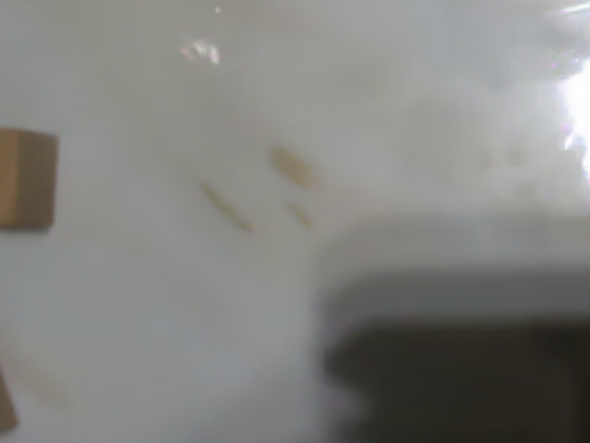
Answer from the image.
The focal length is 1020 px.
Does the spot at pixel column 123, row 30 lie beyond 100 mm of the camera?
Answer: Yes.
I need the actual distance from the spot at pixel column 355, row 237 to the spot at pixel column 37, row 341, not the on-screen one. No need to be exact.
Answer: 73 mm.
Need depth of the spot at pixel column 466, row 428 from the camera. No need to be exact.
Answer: 219 mm.
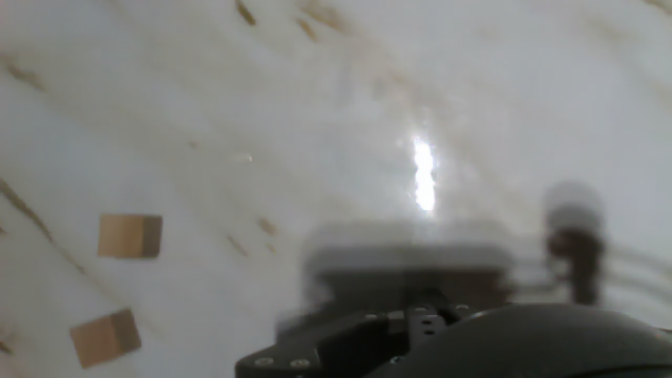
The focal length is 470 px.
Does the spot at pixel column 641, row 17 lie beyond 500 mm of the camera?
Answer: No.
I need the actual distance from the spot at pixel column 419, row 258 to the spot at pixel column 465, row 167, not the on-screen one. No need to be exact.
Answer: 48 mm.
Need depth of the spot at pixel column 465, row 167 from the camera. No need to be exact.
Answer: 223 mm.
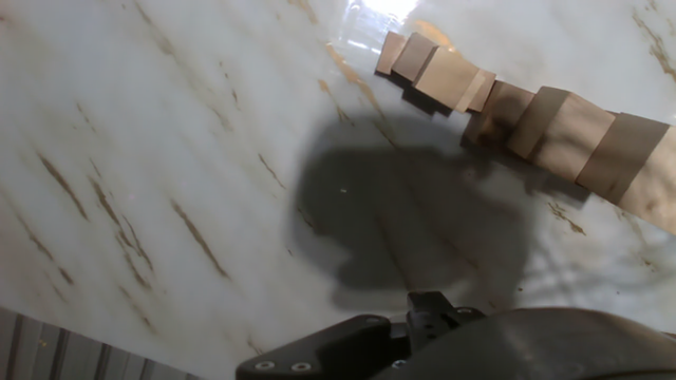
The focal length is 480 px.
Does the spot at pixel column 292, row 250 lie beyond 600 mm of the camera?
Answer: No.
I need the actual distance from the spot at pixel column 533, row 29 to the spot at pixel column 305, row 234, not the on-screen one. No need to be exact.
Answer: 256 mm.
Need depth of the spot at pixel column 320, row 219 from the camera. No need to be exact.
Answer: 432 mm.
